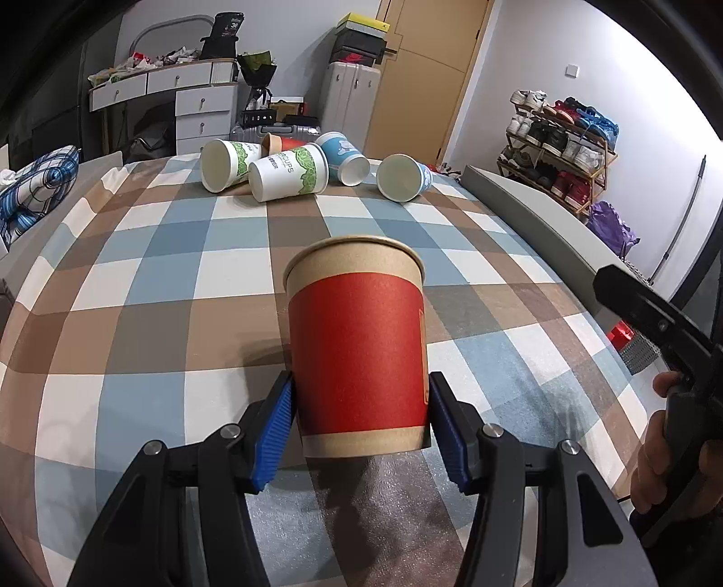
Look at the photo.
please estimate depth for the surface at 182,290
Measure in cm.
17.7 cm

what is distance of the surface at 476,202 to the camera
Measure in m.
0.485 m

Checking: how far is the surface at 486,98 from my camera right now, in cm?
156.0 cm

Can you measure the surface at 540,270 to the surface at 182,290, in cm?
42.9 cm

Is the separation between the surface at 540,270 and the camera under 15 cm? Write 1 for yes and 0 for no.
0

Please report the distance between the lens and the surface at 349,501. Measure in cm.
11.1 cm

